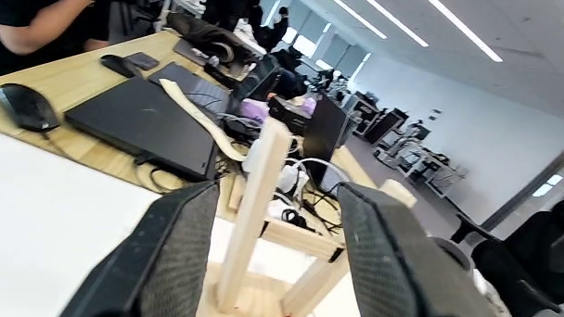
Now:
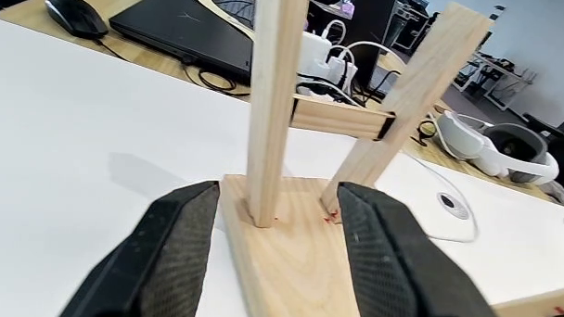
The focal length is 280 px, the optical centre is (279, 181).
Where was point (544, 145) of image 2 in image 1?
[471, 261]
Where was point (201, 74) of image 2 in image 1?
[153, 173]
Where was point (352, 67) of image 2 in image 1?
[304, 177]
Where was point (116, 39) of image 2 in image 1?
[68, 131]
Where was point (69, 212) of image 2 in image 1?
out of view
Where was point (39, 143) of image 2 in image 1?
out of view
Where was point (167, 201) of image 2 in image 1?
on the gripper
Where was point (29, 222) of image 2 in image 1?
out of view
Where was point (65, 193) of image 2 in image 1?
out of view
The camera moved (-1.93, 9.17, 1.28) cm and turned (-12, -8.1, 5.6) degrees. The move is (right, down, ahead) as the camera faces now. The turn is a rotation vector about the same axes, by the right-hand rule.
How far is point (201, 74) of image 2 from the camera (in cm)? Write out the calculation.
Match in image 1: (153, 173)
Lens distortion: small
Corrected for the turn = (153, 173) rotated by (12, 8.1, -5.6) degrees = (193, 125)
Disparity in y = 125 − 74 = 51 px
Pixels from centre = 125 − 181 = -56 px
Depth = (focal length × move down − pixels from centre × move ahead) ÷ disparity = (280 × 9.17 − (-56) × 1.28) ÷ 51 = (2567.6 − (-71.68)) ÷ 51 = 2639.28 ÷ 51 = 51.8 cm
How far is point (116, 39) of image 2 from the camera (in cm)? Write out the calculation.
Match in image 1: (68, 131)
Lens distortion: small
Corrected for the turn = (68, 131) rotated by (12, 8.1, -5.6) degrees = (109, 94)
Disparity in y = 94 − 39 = 55 px
Pixels from centre = 94 − 181 = -87 px
Depth = (focal length × move down − pixels from centre × move ahead) ÷ disparity = (280 × 9.17 − (-87) × 1.28) ÷ 55 = (2567.6 − (-111.36)) ÷ 55 = 2678.96 ÷ 55 = 48.7 cm
